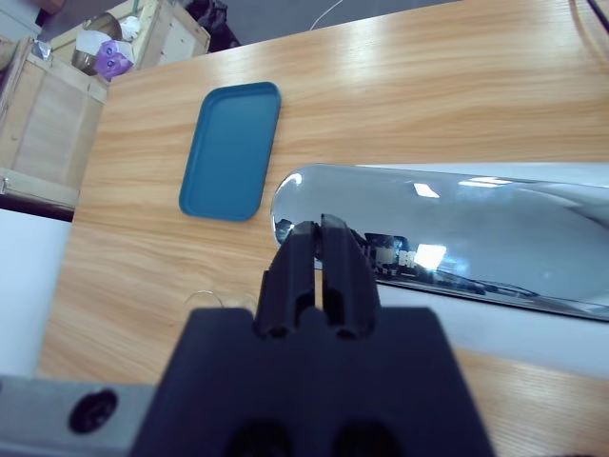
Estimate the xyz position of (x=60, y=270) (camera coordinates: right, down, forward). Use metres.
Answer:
(-0.573, 0.065, 0.634)

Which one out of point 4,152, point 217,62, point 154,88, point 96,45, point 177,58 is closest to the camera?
point 217,62

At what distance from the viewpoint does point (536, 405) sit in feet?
0.882

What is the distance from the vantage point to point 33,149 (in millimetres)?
730

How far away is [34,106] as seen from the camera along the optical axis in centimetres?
72.3

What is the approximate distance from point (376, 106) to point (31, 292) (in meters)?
0.833

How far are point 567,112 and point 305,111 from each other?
1.067ft

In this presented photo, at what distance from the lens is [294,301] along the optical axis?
75mm

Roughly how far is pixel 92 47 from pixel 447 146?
1187mm

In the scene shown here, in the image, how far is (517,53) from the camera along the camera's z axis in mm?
330

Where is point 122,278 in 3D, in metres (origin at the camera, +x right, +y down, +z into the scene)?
(-0.365, 0.070, 0.542)

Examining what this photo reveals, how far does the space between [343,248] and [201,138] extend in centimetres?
51.3

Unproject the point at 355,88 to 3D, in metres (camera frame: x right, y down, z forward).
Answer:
(0.063, -0.224, 0.410)

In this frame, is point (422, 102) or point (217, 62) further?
point (217, 62)

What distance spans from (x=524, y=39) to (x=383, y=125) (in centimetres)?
18.8

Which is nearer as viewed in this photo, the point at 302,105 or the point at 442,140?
the point at 442,140

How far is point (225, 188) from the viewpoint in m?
0.473

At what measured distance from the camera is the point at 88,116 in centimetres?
85.6

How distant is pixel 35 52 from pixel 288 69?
0.763m

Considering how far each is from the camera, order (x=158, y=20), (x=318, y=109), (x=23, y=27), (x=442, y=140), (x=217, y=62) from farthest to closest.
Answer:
(x=23, y=27) → (x=158, y=20) → (x=217, y=62) → (x=318, y=109) → (x=442, y=140)

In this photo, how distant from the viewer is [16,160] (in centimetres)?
69.6

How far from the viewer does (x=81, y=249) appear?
0.613 metres

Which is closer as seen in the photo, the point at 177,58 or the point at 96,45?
the point at 96,45
